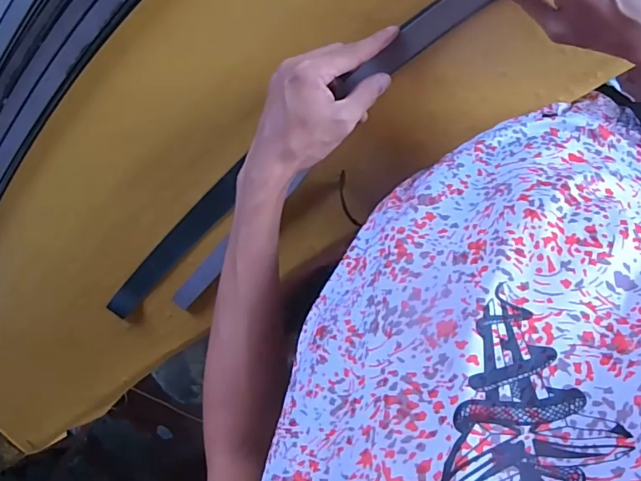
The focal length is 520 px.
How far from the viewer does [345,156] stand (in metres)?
0.469

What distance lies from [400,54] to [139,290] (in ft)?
1.365

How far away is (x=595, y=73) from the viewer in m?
0.381

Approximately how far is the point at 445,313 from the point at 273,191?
0.583 feet

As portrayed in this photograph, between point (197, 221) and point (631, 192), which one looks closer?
point (631, 192)

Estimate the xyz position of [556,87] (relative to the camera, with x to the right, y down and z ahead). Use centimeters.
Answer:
(20.2, -13.5, 40.1)

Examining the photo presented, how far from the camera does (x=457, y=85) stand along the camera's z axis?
16.57 inches

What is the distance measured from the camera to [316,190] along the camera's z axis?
49.1 centimetres

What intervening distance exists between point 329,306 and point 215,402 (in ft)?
0.441

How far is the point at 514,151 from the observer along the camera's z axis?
0.325 metres

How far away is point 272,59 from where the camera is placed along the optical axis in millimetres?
450

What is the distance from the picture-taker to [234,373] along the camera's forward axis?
0.385 meters

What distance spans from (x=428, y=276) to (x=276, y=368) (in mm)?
163

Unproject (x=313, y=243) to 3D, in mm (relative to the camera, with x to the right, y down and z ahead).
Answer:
(-7, 2, 515)

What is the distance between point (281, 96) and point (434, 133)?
14.9cm

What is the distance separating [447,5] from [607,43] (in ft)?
0.450

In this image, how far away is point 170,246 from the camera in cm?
57.3

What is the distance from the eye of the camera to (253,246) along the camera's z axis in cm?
38.9

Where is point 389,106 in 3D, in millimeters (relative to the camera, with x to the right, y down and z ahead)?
(59, -119, 442)
